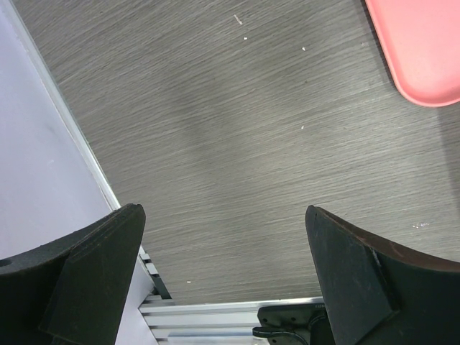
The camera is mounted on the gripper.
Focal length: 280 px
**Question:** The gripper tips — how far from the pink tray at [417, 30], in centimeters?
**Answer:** 21.6 cm in a straight line.

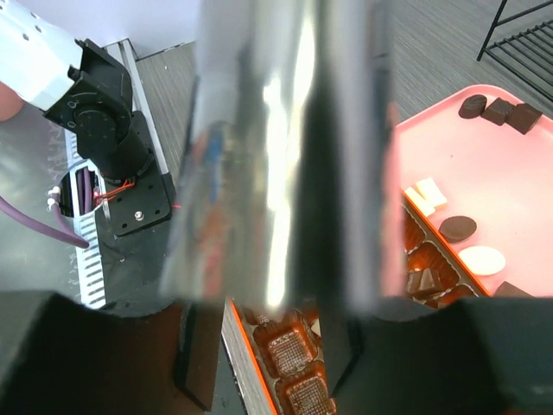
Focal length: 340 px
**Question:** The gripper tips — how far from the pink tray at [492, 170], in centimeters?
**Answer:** 33.1 cm in a straight line.

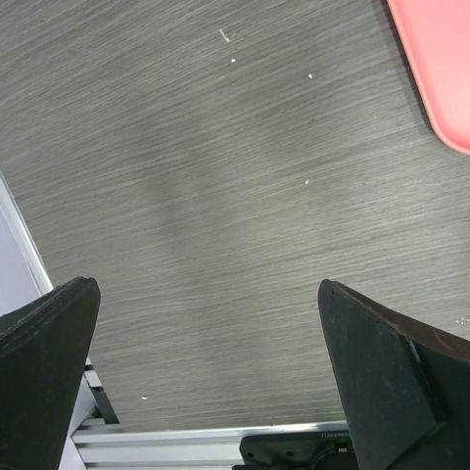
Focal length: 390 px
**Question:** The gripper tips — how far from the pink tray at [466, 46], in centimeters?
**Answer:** 21.8 cm in a straight line.

